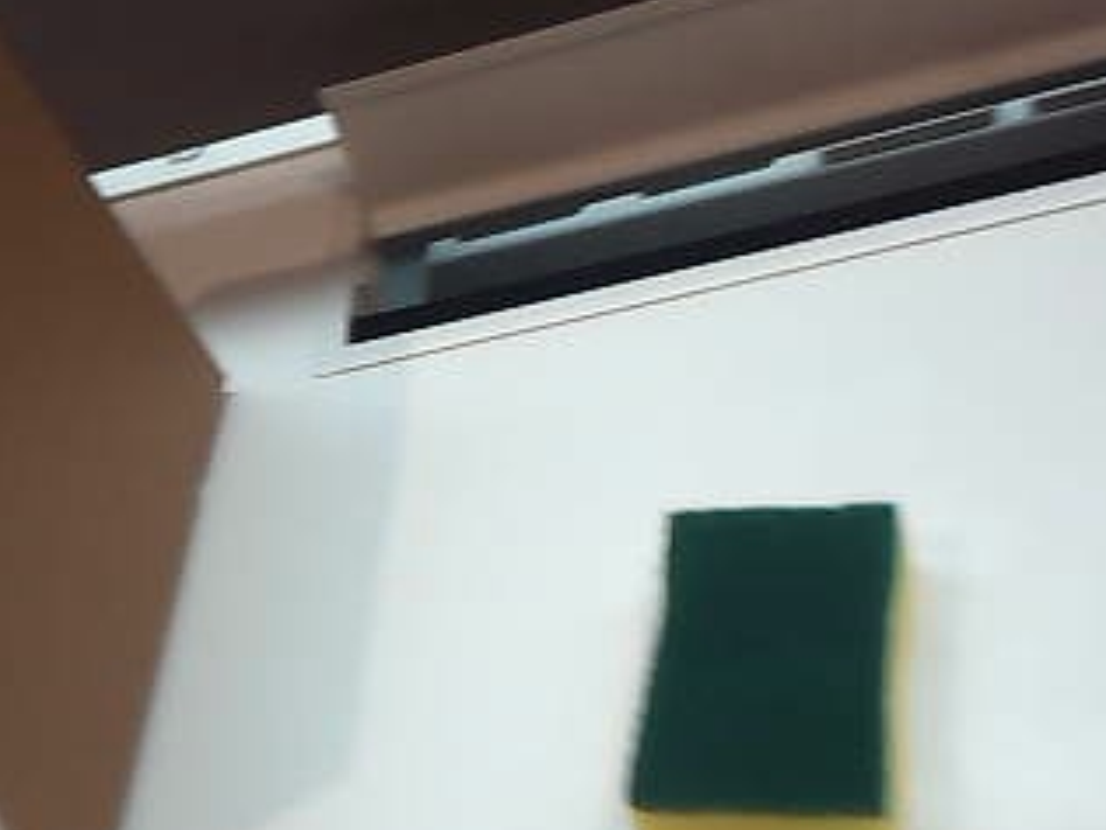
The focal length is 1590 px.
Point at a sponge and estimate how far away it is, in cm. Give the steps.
Pixel: (757, 765)
Opposite edges: (649, 686), (887, 686)
Span in pixels = 887 - 649 = 238 px
Real span ~ 6.5 cm
Distance = focal length * real span / span in pixels = 1590 * 6.5 / 238 = 43.4 cm
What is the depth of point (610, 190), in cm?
65.5
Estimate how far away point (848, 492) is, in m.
0.510
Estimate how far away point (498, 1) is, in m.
0.660
